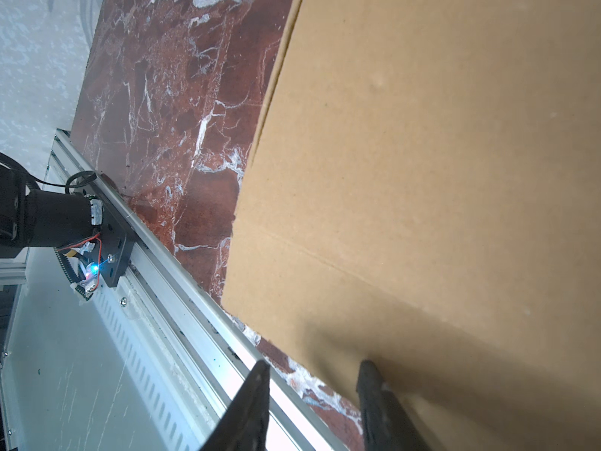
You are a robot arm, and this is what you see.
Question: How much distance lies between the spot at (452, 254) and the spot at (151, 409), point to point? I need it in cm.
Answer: 29.6

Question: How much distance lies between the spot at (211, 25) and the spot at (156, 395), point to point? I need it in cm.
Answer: 33.6

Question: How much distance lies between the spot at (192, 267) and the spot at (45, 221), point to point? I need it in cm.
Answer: 20.3

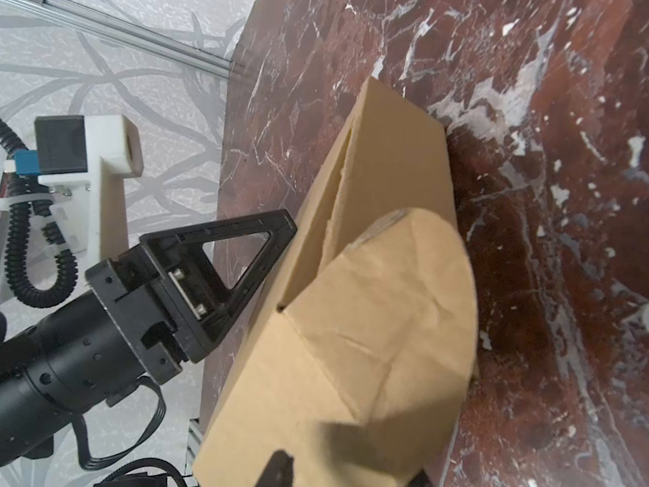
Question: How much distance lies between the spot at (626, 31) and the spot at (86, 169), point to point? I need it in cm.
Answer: 25.7

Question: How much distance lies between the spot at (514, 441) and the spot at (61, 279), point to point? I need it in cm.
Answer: 24.9

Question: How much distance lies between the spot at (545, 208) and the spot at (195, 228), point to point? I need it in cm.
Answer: 16.9

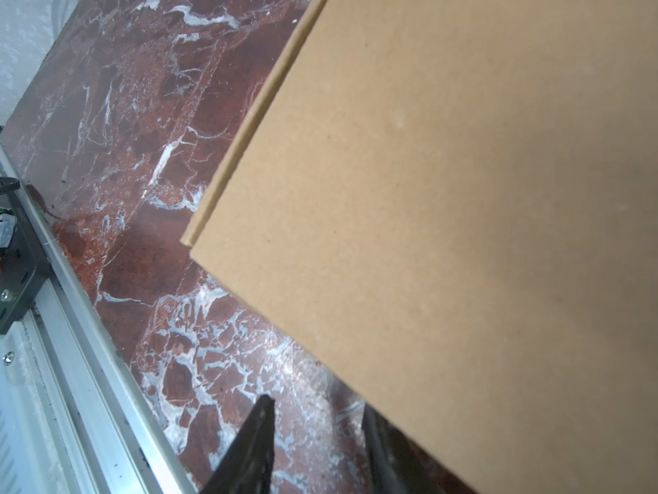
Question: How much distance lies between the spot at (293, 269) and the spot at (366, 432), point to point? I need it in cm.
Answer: 5.8

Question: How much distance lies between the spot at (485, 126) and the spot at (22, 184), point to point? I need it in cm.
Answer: 46.2

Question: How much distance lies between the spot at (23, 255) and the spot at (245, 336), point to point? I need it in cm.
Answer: 25.4

